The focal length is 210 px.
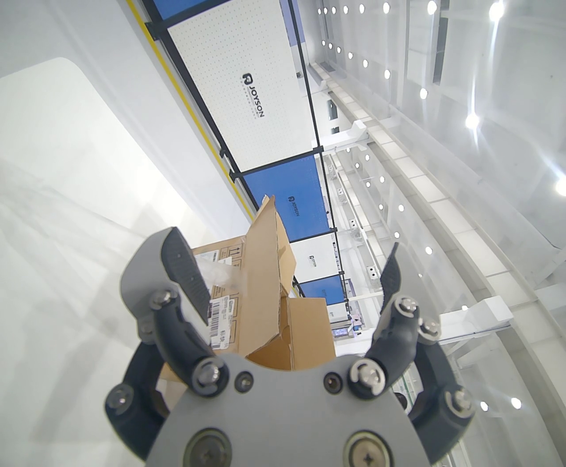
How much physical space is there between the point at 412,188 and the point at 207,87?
5.532 metres

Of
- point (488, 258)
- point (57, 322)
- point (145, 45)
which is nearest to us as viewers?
point (57, 322)

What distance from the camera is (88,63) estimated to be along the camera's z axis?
0.996 meters

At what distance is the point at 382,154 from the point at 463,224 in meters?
3.115

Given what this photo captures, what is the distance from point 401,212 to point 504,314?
344.4 centimetres

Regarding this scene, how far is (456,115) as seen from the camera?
408.6cm

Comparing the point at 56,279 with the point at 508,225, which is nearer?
the point at 56,279

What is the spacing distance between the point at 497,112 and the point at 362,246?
14.423 feet

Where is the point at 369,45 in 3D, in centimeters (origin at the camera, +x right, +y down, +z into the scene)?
(229.2, -540.8, 575.7)

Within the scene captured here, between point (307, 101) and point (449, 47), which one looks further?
point (449, 47)

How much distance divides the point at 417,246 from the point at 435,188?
1.647 meters

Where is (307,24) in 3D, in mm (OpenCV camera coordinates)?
(616, -7217, 6880)

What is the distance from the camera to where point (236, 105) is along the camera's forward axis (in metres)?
2.093

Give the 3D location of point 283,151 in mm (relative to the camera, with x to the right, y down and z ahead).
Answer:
(-56, -965, 2476)

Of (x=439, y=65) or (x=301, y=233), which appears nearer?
(x=301, y=233)

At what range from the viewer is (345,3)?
589.9 cm

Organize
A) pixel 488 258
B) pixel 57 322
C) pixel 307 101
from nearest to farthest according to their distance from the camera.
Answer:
pixel 57 322 → pixel 307 101 → pixel 488 258

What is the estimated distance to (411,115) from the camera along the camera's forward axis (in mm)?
5313

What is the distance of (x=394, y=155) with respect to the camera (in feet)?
18.986

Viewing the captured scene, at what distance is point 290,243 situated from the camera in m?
3.651

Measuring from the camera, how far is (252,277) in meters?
0.340

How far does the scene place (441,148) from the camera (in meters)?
4.721

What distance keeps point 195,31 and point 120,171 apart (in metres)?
2.086
